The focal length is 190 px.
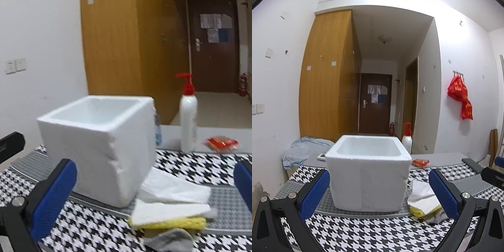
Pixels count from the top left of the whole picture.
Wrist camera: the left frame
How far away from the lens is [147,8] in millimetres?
1460

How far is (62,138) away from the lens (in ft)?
1.047

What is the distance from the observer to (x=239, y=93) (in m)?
3.211

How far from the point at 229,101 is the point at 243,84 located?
1.863 ft

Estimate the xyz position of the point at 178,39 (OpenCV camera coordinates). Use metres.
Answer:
(0.797, -1.330, 2.633)

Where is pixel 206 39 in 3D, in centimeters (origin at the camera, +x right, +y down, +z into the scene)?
(156.7, -170.7, 321.1)

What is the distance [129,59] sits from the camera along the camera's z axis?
4.933 feet

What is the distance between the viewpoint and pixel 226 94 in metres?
3.383

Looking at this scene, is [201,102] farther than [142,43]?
Yes

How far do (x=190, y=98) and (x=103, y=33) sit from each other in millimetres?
1368

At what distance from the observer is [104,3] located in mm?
1391

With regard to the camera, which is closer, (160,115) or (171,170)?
(171,170)

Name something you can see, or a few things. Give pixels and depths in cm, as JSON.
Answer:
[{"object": "foam box", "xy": [99, 143], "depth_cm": 28.1}]

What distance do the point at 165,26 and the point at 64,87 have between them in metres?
1.350

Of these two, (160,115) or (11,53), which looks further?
(160,115)

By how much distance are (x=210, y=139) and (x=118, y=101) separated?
26.4cm

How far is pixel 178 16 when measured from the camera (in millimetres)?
2557

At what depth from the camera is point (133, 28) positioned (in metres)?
1.377
